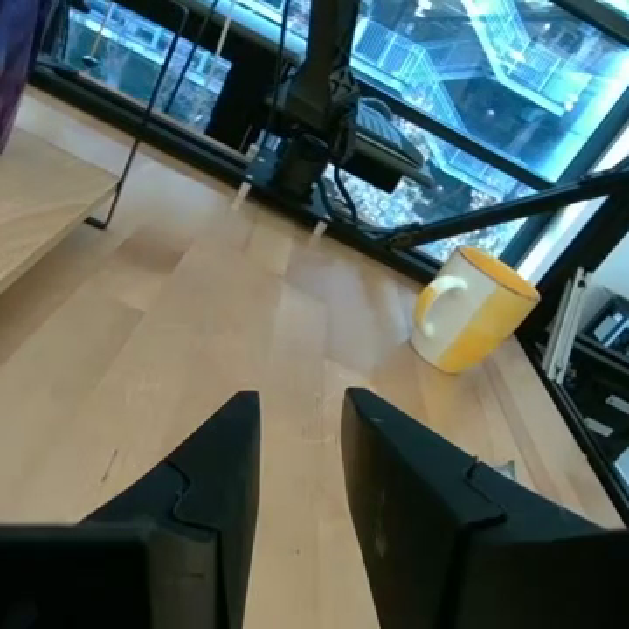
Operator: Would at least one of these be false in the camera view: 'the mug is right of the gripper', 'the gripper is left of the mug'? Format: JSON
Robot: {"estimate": "no"}
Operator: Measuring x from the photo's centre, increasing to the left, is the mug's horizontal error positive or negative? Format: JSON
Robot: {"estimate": "negative"}
